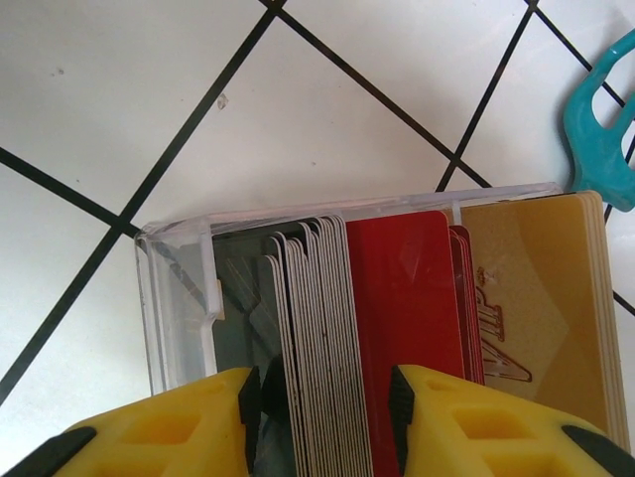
> In this picture, how far from the camera is the spot at pixel 45,29?
A: 0.236 m
B: 0.123 m
B
> Is the spot at pixel 31,423 at a shallower depth than the spot at pixel 382,63?
A: No
B: Yes
B
> Who is nearer to the camera, the spot at pixel 96,369 or the spot at pixel 512,426?
A: the spot at pixel 512,426
B: the spot at pixel 96,369
A
> Camera-to-spot at pixel 570,16 range?
A: 0.210 m
B: 0.348 m
A
> How far would I have to move to get from the spot at pixel 512,426 to the spot at pixel 45,29 in a straight line?
A: 0.067 m
B: 0.165 m
C: 0.105 m
B
> If I'm looking through this camera, how far away is the spot at pixel 514,442?
A: 0.032 m
B: 0.059 m
B
> Can you measure the spot at pixel 382,63 to the spot at pixel 514,442?
A: 0.076 m
B: 0.152 m
B
> Determine the distance from the spot at pixel 31,423 to the spot at pixel 96,369.
0.023 m
